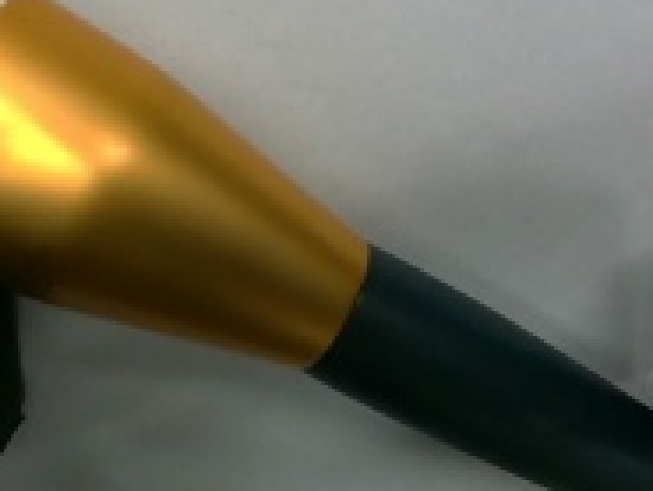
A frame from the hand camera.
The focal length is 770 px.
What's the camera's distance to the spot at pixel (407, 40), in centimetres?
9.6cm.
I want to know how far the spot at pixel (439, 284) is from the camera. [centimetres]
8.8cm.
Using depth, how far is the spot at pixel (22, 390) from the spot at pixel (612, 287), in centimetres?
7.7cm.
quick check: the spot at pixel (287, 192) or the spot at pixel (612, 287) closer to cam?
The spot at pixel (287, 192).
